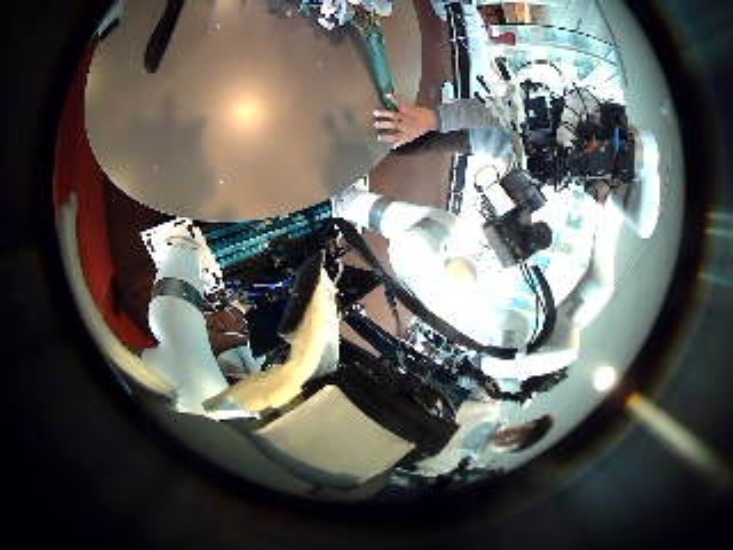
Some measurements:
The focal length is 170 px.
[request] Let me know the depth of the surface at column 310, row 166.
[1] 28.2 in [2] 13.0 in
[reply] [2]
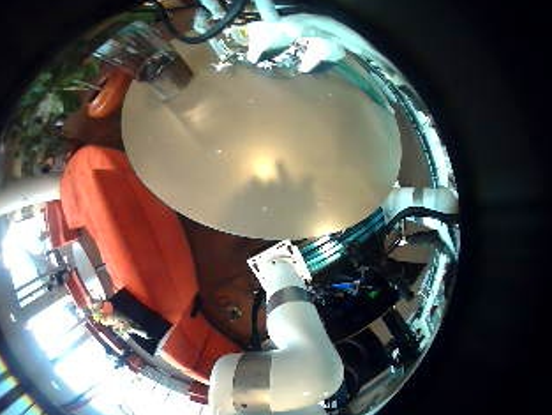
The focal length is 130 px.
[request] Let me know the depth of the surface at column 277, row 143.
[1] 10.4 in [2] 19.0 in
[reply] [1]
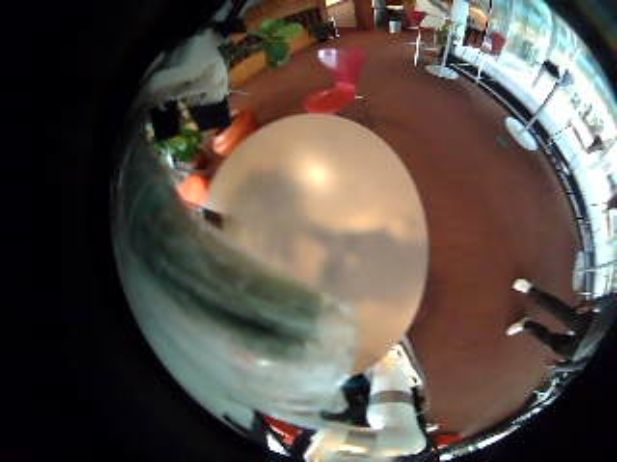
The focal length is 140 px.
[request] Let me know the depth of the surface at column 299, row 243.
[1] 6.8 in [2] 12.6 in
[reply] [2]
